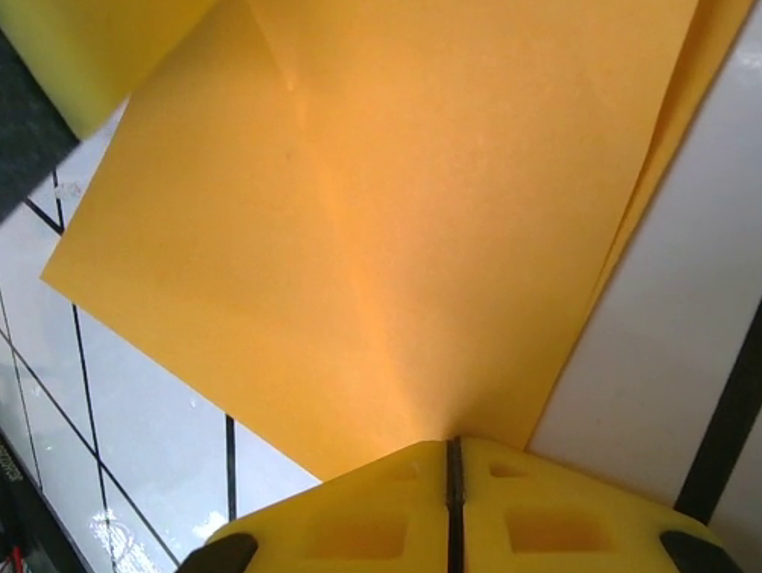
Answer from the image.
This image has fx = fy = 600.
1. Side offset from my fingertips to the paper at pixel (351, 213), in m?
Left by 0.017 m
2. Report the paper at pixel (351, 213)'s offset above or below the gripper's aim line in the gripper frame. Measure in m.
Up by 0.036 m
